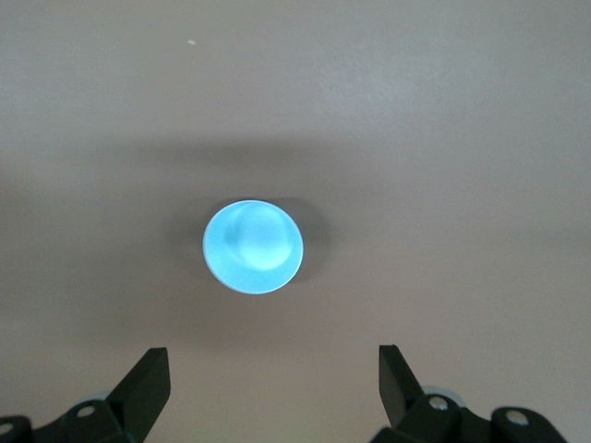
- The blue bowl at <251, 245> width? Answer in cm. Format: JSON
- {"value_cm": 12.5}
